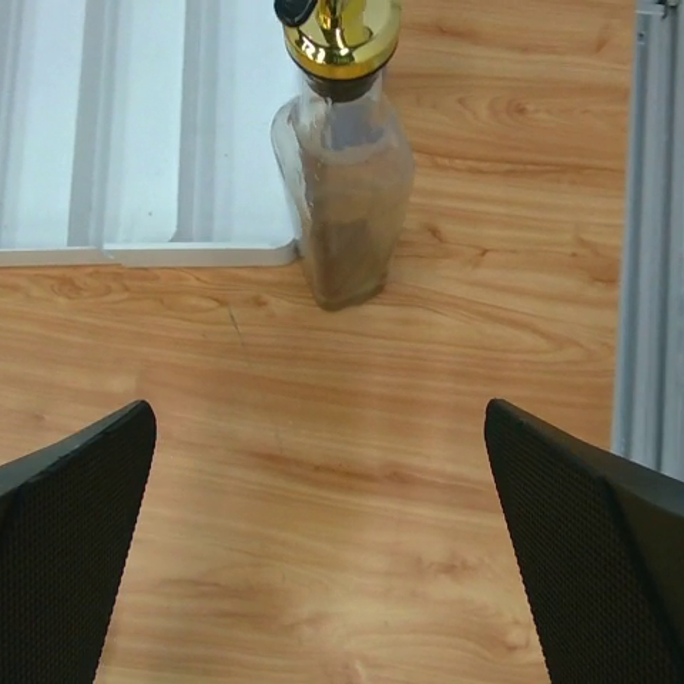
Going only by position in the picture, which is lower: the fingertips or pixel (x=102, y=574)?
pixel (x=102, y=574)
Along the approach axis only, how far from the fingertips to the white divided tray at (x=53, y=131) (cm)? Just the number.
32.6
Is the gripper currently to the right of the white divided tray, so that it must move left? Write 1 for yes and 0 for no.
1
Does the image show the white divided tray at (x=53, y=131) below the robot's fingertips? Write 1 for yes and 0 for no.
0
